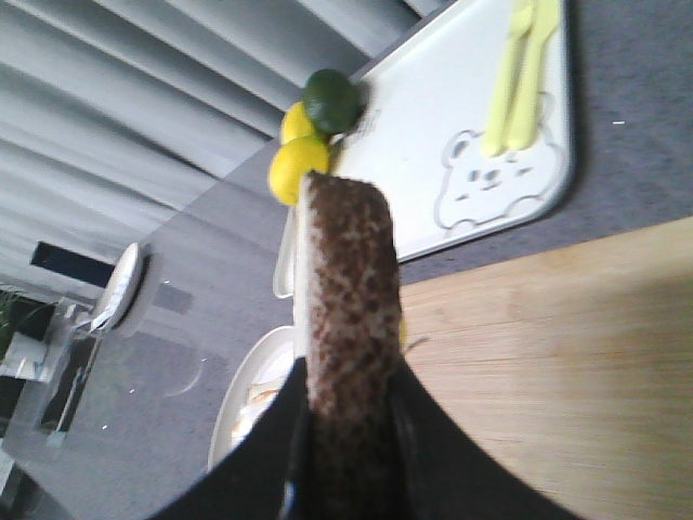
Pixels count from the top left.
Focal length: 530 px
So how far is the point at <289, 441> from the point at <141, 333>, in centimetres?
102.7 cm.
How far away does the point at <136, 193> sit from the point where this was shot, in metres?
1.154 m.
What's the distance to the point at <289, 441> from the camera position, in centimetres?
8.0 cm.
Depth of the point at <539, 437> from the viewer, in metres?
0.274 m.
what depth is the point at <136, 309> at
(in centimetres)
112.6 cm.
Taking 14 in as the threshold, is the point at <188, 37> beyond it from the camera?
Yes.
